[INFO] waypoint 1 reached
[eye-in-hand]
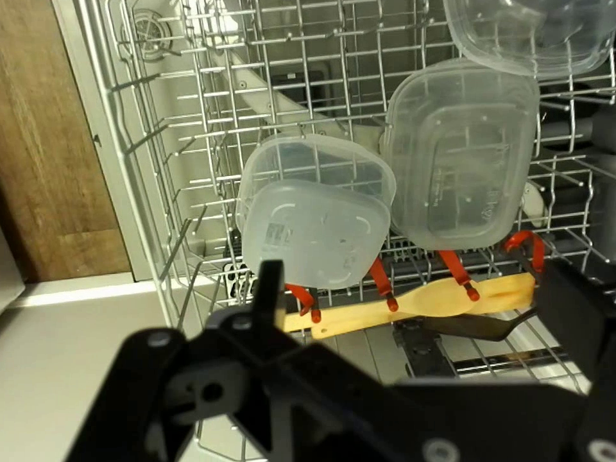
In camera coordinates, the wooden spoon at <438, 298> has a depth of 21.2in.
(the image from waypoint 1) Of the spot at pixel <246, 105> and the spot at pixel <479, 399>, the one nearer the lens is the spot at pixel <479, 399>.
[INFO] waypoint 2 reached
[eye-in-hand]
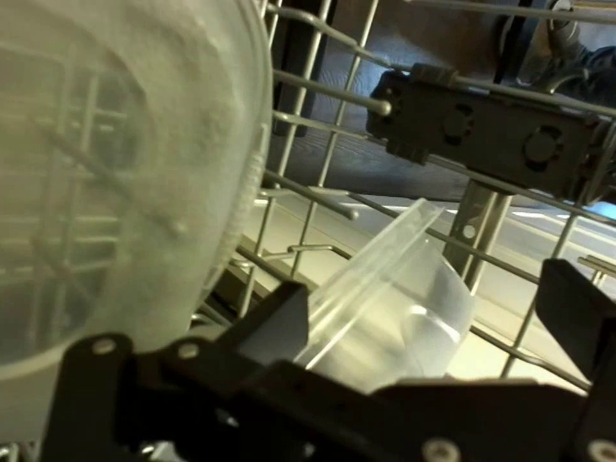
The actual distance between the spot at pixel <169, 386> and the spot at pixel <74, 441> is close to 0.8in.
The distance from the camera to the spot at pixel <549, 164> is 9.4in.
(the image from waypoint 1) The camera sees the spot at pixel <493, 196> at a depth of 19.7in.
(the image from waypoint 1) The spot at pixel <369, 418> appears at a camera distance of 3.0in.
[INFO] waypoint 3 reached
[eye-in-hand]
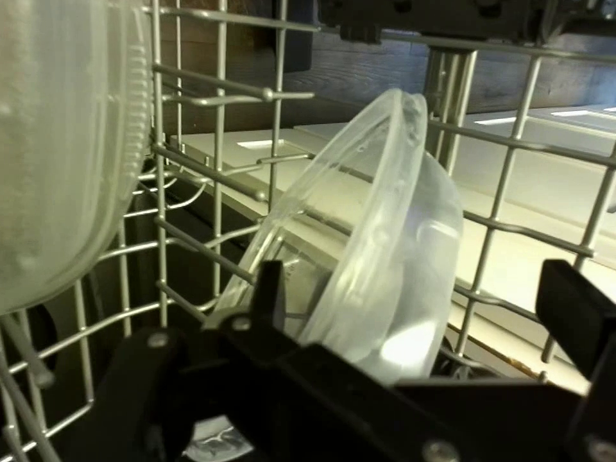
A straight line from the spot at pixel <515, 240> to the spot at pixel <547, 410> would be 15.7in long.
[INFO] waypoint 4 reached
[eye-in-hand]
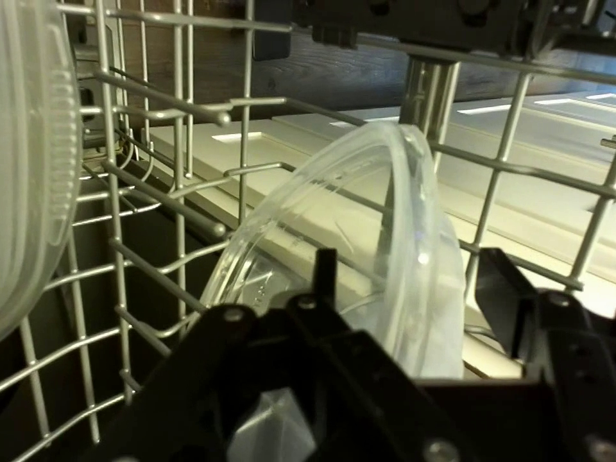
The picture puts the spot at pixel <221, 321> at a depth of 4.5in.
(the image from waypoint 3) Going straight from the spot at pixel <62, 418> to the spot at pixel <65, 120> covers 7.8in.
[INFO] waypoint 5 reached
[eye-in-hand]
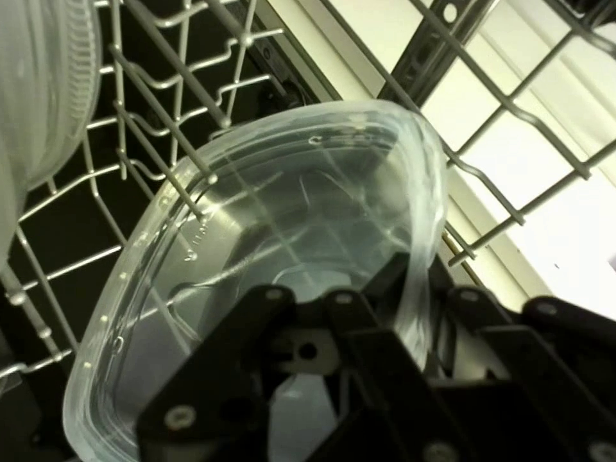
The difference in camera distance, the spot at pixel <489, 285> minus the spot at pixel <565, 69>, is -4.7in.
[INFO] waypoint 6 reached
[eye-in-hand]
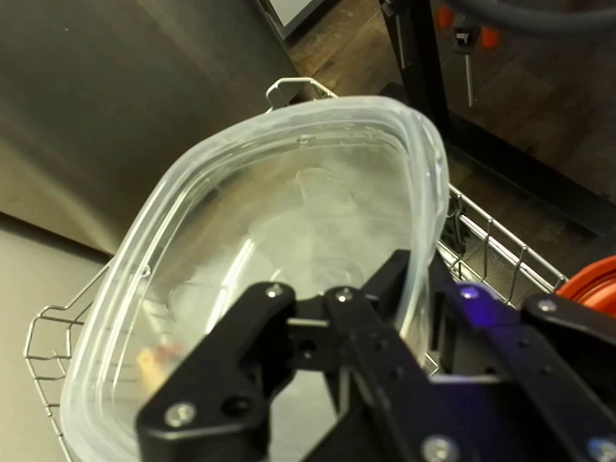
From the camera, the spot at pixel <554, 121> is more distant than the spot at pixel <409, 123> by 42.1in.
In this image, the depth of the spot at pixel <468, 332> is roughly 4.6in.
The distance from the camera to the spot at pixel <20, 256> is 40.5in.
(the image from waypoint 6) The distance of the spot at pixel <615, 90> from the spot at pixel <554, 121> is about 6.6in.
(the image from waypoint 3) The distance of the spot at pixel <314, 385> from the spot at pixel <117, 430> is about 1.4in.
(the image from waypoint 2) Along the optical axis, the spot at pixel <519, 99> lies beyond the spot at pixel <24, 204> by 4.9in.
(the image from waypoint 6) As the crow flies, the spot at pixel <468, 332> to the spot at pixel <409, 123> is 3.7in.
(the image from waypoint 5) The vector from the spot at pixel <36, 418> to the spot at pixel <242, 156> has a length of 7.6in.
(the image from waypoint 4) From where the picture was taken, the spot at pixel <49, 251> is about 5.8in away.
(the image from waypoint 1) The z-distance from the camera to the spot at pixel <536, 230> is 23.4in.
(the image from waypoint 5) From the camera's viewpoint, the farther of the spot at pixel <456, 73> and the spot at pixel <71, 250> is the spot at pixel <456, 73>.
